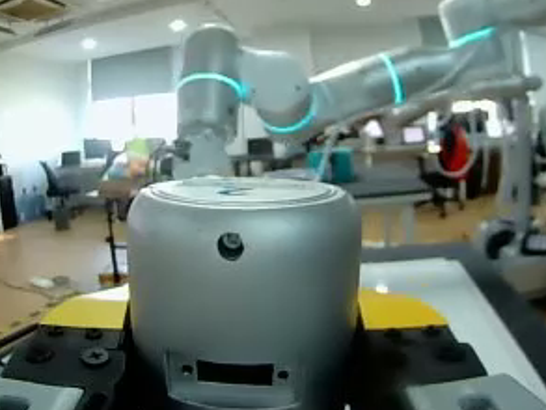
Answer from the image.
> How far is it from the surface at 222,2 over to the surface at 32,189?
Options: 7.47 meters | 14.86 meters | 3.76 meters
3.76 meters
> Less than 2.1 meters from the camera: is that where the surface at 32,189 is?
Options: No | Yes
No
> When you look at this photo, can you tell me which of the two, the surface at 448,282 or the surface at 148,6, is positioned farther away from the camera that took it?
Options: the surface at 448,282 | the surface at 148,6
the surface at 148,6
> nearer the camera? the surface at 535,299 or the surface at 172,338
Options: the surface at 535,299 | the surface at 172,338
the surface at 172,338
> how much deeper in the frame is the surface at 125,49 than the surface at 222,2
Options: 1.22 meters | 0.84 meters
1.22 meters
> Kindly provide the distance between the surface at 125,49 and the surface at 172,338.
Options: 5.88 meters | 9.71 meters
5.88 meters
